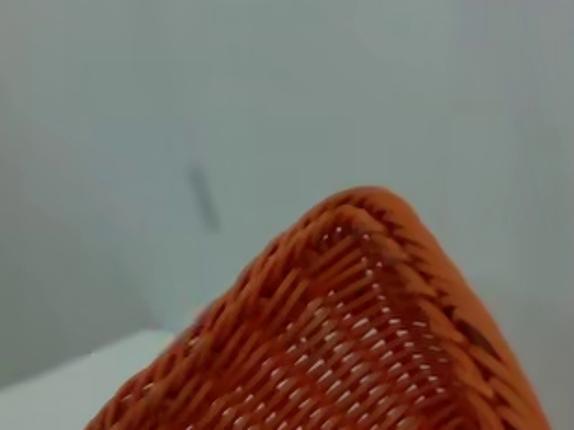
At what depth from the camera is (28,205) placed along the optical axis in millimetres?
1107

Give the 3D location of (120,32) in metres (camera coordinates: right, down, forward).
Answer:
(-0.106, -0.117, 0.726)

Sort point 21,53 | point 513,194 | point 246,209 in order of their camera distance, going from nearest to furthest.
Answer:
1. point 513,194
2. point 246,209
3. point 21,53

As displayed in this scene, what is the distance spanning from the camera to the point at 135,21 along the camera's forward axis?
698mm

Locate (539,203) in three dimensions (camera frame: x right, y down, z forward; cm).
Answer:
(9.5, -0.4, 42.0)

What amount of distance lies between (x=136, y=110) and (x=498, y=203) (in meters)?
0.37

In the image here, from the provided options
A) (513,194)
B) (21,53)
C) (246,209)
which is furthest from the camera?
(21,53)

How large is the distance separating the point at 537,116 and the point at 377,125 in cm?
11.0

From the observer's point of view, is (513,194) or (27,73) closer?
(513,194)

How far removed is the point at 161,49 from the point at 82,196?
0.30m

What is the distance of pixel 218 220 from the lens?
2.349 feet

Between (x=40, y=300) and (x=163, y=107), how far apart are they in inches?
22.93

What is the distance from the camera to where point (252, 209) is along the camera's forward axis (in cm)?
66.2

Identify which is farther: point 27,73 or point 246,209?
point 27,73

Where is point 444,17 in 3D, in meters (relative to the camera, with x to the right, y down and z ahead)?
(0.060, -0.075, 0.425)

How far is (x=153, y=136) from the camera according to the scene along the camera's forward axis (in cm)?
75.1

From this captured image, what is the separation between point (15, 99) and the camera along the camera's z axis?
0.99 meters

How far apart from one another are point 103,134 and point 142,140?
0.08 m

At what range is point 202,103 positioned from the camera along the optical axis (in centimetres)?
66.1

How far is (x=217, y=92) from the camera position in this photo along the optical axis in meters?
0.64

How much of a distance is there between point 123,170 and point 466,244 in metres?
0.41

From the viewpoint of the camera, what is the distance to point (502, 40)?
0.40 m
